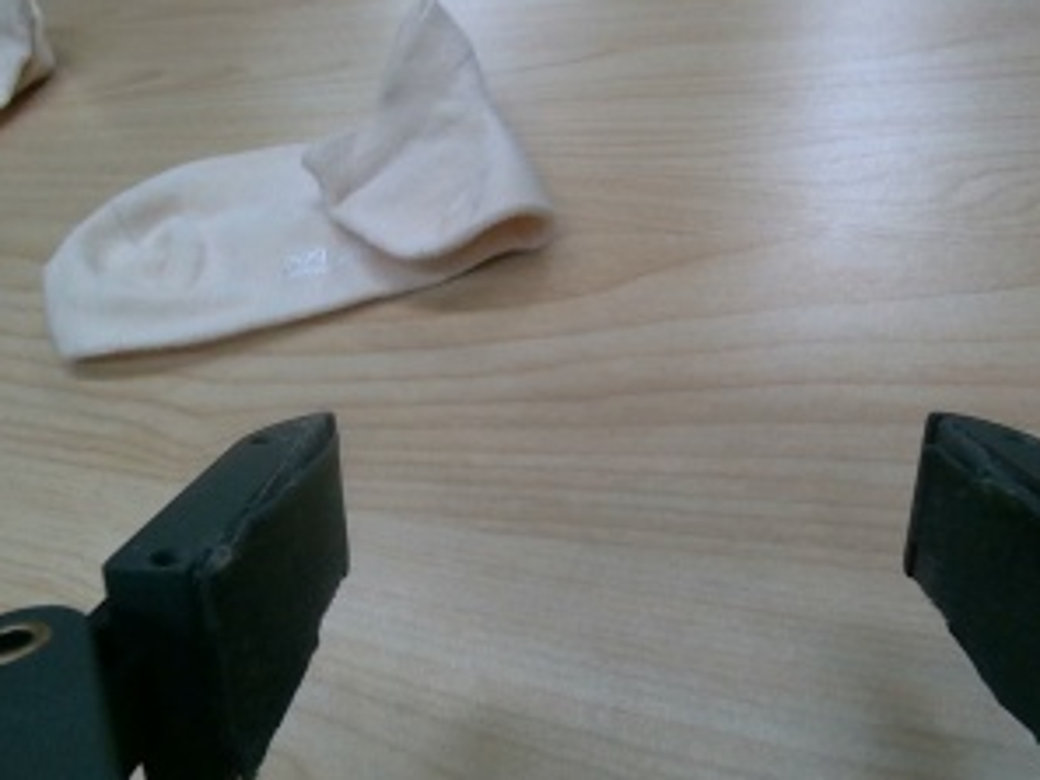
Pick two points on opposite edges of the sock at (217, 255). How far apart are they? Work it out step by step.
Physical size ≈ 12.9 cm
Opposite edges: (52, 338), (497, 116)
Size in pixels = √((497 - 52)² + (338 - 116)²) = 497 px
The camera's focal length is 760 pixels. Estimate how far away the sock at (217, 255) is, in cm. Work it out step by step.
Depth = focal length · physical size / size in pixels = 760 · 12.9 / 497 = 19.7 cm
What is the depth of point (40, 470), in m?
0.168
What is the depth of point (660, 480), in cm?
14.0
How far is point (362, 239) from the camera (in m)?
0.200
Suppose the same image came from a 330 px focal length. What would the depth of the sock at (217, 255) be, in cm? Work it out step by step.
Depth = focal length · physical size / size in pixels = 330 · 12.9 / 497 = 8.6 cm
